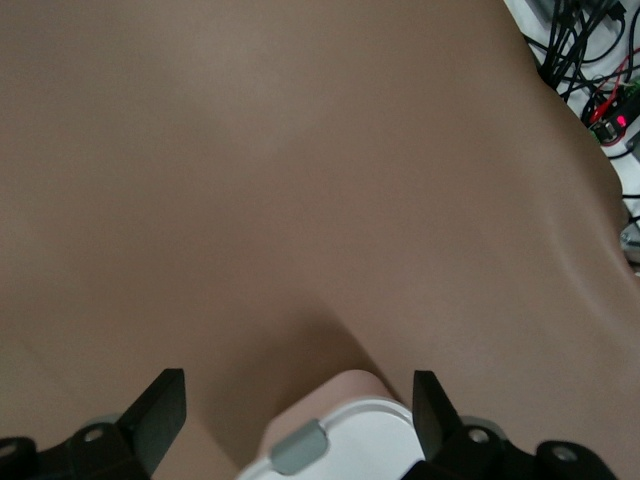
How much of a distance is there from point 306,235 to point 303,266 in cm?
4.4

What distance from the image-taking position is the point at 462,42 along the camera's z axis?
518 mm

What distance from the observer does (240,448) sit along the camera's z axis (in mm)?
572

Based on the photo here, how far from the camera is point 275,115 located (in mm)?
520

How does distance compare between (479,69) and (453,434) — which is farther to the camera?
(479,69)

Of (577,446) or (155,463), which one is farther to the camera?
(155,463)

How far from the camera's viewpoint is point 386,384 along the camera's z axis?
0.567m

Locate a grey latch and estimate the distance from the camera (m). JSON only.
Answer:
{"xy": [298, 446], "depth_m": 0.405}

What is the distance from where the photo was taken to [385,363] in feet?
1.849

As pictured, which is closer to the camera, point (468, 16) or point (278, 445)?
point (278, 445)

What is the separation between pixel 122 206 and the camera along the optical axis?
526mm

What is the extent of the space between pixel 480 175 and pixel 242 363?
0.429m

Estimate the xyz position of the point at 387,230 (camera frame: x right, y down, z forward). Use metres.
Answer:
(0.090, -0.019, 0.542)

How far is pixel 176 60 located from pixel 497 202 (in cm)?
47.7

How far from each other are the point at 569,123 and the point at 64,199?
704 mm

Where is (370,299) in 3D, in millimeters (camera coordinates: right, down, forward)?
(67, 78, 552)

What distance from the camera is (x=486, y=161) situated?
53.7 centimetres

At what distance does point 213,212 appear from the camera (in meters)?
0.531
